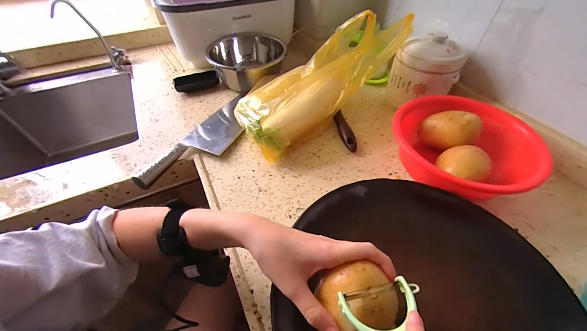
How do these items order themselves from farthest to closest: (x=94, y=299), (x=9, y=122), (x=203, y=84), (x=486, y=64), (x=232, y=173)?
(x=9, y=122) → (x=203, y=84) → (x=486, y=64) → (x=232, y=173) → (x=94, y=299)

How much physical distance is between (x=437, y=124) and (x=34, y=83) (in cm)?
106.1

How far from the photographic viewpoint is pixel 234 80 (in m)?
0.603

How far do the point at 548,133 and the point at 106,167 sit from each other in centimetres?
82.6

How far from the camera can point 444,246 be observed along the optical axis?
32.1cm

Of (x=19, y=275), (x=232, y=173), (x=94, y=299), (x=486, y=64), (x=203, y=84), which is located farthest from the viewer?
(x=203, y=84)

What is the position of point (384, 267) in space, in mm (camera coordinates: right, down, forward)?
(82, 91, 223)

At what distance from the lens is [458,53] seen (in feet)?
1.565

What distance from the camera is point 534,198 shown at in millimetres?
418

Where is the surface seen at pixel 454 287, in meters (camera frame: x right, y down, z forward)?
(0.188, 0.142, 0.291)

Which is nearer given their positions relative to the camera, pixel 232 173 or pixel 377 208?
pixel 377 208

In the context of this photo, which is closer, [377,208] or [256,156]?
[377,208]

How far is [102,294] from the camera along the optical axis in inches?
11.26

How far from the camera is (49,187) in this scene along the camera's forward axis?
0.457 meters

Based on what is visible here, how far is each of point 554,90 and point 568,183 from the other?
0.545 ft

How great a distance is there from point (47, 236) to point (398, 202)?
0.410m

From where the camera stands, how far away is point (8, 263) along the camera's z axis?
19.5 cm

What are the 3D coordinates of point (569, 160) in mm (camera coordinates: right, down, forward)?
(486, -10, 439)

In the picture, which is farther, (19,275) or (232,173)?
(232,173)

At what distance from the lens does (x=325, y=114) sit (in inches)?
19.85

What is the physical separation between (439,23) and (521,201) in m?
0.544

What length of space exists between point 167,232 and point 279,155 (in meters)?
0.236

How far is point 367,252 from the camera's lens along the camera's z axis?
0.737 feet
